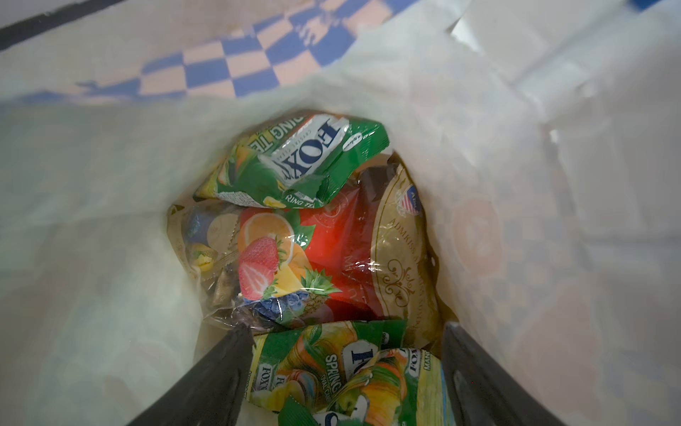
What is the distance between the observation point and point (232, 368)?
8.1cm

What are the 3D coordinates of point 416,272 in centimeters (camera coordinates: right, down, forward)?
(6.6, 5.7, 21.5)

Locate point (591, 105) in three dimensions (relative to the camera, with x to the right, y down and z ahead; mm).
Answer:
(87, -32, 83)

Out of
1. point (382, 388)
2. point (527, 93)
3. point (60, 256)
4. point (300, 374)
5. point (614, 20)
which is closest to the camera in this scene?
point (614, 20)

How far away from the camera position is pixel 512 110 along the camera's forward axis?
10.6cm

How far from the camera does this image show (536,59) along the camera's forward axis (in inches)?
3.47

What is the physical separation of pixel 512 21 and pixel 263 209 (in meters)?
0.18

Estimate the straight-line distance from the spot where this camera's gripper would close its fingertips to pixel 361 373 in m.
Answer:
0.12

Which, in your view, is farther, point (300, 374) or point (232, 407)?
point (300, 374)

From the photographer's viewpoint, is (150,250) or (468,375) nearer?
(468,375)

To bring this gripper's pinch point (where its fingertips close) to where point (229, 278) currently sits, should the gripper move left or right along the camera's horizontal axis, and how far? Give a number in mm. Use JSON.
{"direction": "left", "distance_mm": 90}

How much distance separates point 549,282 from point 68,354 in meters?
0.24

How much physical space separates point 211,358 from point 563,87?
5.90 inches

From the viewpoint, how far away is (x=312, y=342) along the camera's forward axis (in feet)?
0.68

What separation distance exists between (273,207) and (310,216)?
0.03 m

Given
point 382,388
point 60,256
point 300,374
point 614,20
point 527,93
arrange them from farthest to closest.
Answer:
point 300,374
point 382,388
point 60,256
point 527,93
point 614,20

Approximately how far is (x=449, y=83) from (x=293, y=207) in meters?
0.12

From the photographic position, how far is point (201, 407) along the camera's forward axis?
2.54 inches

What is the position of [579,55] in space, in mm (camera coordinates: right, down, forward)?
(80, -47, 80)

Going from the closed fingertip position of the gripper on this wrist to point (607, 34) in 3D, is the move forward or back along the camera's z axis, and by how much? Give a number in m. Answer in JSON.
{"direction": "back", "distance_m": 0.022}

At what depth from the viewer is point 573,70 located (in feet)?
0.27

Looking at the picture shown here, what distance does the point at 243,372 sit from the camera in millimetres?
89

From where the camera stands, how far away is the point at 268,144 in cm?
18.3

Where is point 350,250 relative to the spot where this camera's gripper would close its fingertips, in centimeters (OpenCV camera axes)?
(0.6, -1.3, 11.2)

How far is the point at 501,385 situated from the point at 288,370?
0.19 meters

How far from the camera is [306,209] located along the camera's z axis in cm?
19.2

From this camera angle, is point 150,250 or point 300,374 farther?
point 300,374
